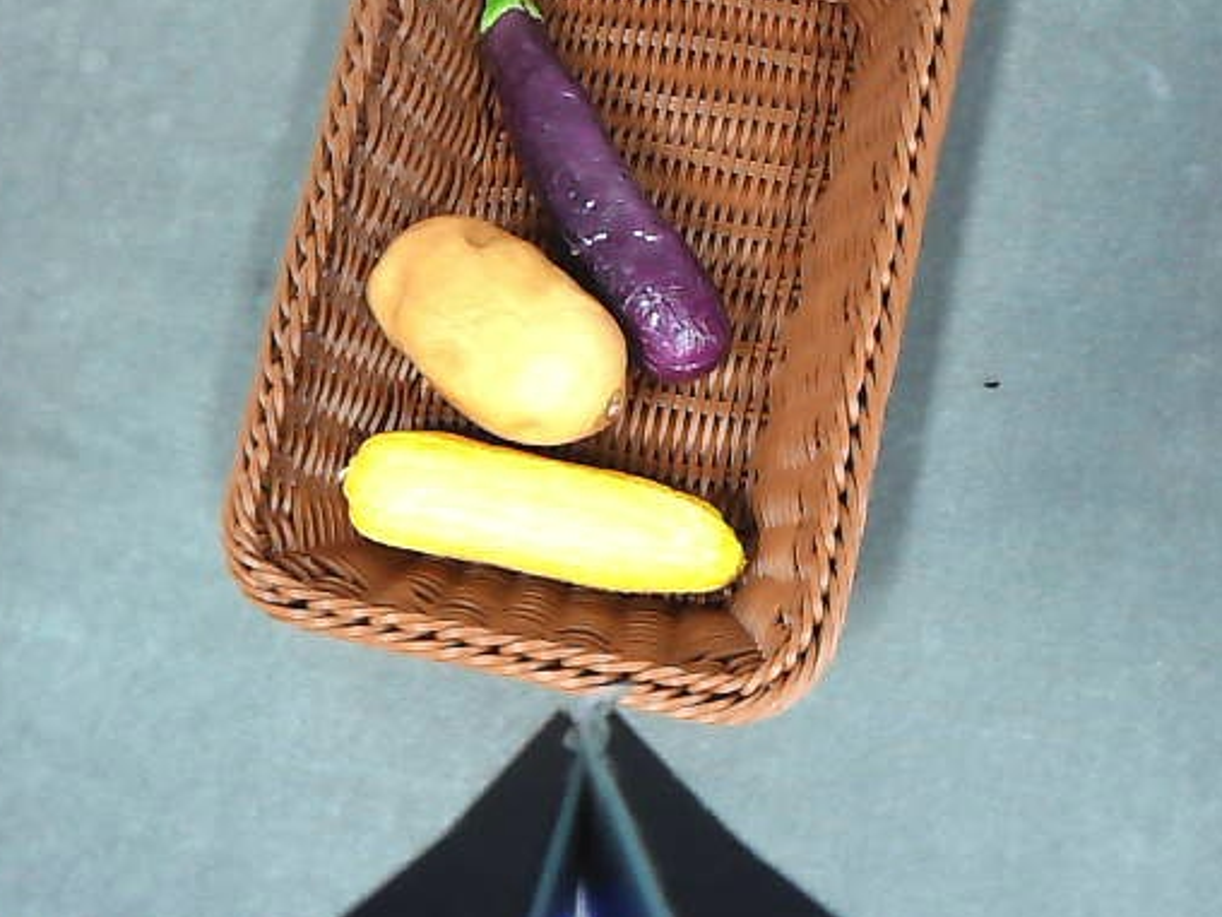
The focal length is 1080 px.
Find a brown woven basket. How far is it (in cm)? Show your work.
Position in the image: (884, 311)
Edge pixels: (295, 224), (898, 349)
Apparent size = sqrt((898 - 295)^2 + (349 - 224)^2) = 616 px
Real size: about 19.4 cm
Distance from the camera = focal length * real size / apparent size = 1080 * 19.4 / 616 = 34.0 cm
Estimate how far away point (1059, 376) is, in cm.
37.8
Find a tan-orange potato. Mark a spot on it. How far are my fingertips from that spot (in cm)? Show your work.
Where the fingertips would meet: at (597, 732), depth: about 13.4 cm
Tan-orange potato: at (499, 326), depth: about 32.5 cm
Forward = object depth - fingertip depth = 32.5 - 13.4 = 19.1 cm
Right of the fingertips: about -3.0 cm
Down from the fingertips: about -8.5 cm
Distance = sqrt(forward^2 + right^2 + down^2) = sqrt(19.1^2 + (-3.0)^2 + (-8.5)^2) = 21.1 cm
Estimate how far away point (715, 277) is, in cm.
38.7
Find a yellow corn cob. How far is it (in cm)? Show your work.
Position in the image: (542, 513)
Edge pixels: (345, 475), (743, 558)
Apparent size = sqrt((743 - 345)^2 + (558 - 475)^2) = 407 px
Real size: about 13.0 cm
Distance from the camera = focal length * real size / apparent size = 1080 * 13.0 / 407 = 34.5 cm
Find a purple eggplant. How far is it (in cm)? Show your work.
Position in the image: (602, 188)
Edge pixels: (544, 205), (619, 158)
Apparent size = sqrt((619 - 544)^2 + (205 - 158)^2) = 89 px
Real size: about 2.9 cm
Distance from the camera = focal length * real size / apparent size = 1080 * 2.9 / 89 = 35.2 cm
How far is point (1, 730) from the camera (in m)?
0.403
